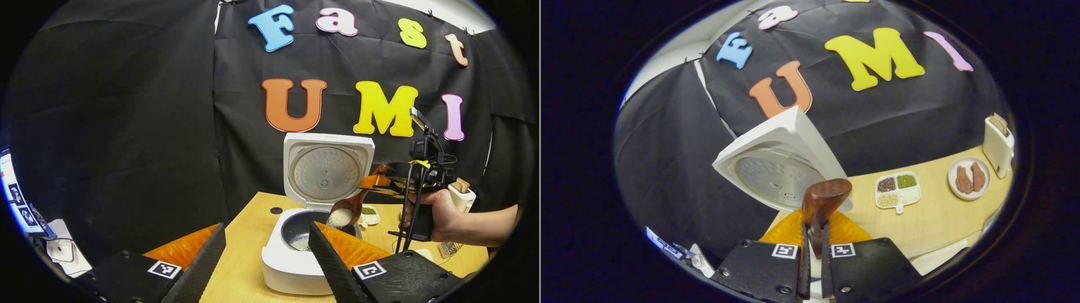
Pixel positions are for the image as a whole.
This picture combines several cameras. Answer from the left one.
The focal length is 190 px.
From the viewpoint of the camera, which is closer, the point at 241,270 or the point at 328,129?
the point at 241,270

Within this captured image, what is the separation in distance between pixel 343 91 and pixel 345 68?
128 mm

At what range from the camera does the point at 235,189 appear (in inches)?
38.81

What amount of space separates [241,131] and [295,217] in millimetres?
557

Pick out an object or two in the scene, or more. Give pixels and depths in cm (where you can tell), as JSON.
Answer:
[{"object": "wooden spoon", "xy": [347, 212]}, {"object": "little rice", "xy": [299, 241], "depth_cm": 45.7}, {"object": "white rice cooker", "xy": [287, 270]}]

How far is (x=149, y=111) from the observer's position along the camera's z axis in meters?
0.542

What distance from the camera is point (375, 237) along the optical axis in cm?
47.9

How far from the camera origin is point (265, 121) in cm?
86.1

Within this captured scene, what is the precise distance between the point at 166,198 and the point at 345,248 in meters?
0.747

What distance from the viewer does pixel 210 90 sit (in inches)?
31.42

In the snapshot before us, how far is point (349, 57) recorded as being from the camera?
0.689m

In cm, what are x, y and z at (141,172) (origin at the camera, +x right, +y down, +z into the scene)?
(-46.9, 9.0, 54.1)

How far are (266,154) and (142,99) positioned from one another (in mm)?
625

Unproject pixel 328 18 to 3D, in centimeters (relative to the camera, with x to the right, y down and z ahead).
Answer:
(29.6, -76.3, 63.8)

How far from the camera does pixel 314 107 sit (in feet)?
2.667

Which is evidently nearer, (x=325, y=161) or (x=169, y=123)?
(x=325, y=161)

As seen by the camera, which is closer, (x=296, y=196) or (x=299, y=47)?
(x=296, y=196)

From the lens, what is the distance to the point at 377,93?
27.55 inches
